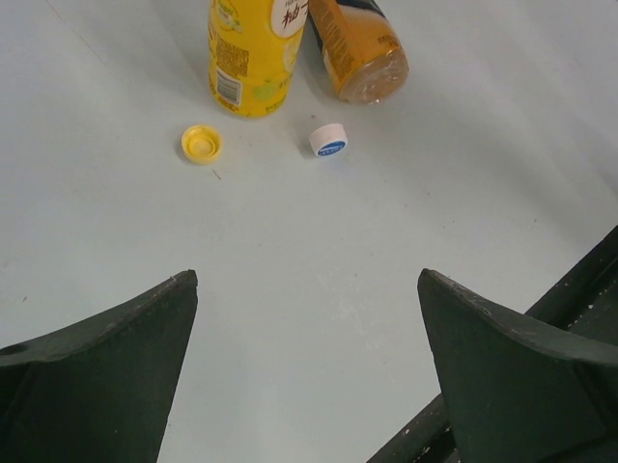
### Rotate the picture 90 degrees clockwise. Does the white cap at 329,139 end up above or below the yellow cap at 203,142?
below

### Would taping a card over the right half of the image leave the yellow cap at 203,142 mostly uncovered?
yes

